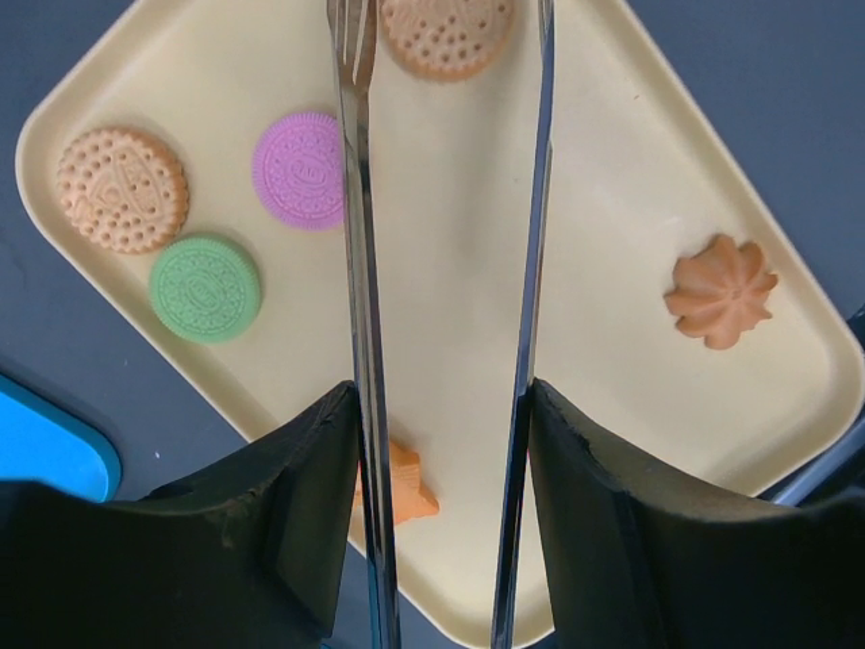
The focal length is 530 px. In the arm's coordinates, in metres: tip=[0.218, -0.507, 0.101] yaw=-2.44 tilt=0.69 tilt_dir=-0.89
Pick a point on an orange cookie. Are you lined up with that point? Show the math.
Orange cookie: pixel (122, 183)
Going straight down, the gripper lands at: (442, 337)
Offset right in the picture ~ -0.123 m
Offset up in the picture ~ 0.065 m
Picture right, in the arm's axes = (cos(yaw), sin(yaw)) = (cos(-2.44), sin(-2.44)) = (-0.764, -0.645)
Picture up, in the arm's axes = (-sin(yaw), cos(yaw)) = (0.645, -0.764)
Move = offset right * picture right + offset up * picture up = -0.123 * (-0.764, -0.645) + 0.065 * (0.645, -0.764) = (0.136, 0.030) m
New position = tip + move = (0.218, -0.507) + (0.136, 0.030) = (0.354, -0.477) m
Length of the move = sqrt(0.136**2 + 0.030**2) = 0.139 m
Lined up (within 0.02 m)? 0.139 >= 0.02, so no
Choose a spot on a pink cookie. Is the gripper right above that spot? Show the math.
Pink cookie: pixel (299, 156)
Going straight down, the gripper lands at: (442, 337)
Offset right in the picture ~ -0.054 m
Offset up in the picture ~ 0.073 m
Picture right, in the arm's axes = (cos(yaw), sin(yaw)) = (cos(-2.44), sin(-2.44)) = (-0.764, -0.645)
Picture up, in the arm's axes = (-sin(yaw), cos(yaw)) = (0.645, -0.764)
Move = offset right * picture right + offset up * picture up = -0.054 * (-0.764, -0.645) + 0.073 * (0.645, -0.764) = (0.088, -0.021) m
New position = tip + move = (0.218, -0.507) + (0.088, -0.021) = (0.306, -0.528) m
Length of the move = sqrt(0.088**2 + (-0.021)**2) = 0.090 m
Lined up (within 0.02 m)? 0.090 >= 0.02, so no
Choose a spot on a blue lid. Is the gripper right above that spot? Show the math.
Blue lid: pixel (49, 446)
Going straight down, the gripper lands at: (442, 337)
Offset right in the picture ~ -0.178 m
Offset up in the picture ~ -0.048 m
Picture right, in the arm's axes = (cos(yaw), sin(yaw)) = (cos(-2.44), sin(-2.44)) = (-0.764, -0.645)
Picture up, in the arm's axes = (-sin(yaw), cos(yaw)) = (0.645, -0.764)
Move = offset right * picture right + offset up * picture up = -0.178 * (-0.764, -0.645) + (-0.048) * (0.645, -0.764) = (0.105, 0.151) m
New position = tip + move = (0.218, -0.507) + (0.105, 0.151) = (0.323, -0.356) m
Length of the move = sqrt(0.105**2 + 0.151**2) = 0.184 m
Lined up (within 0.02 m)? 0.184 >= 0.02, so no
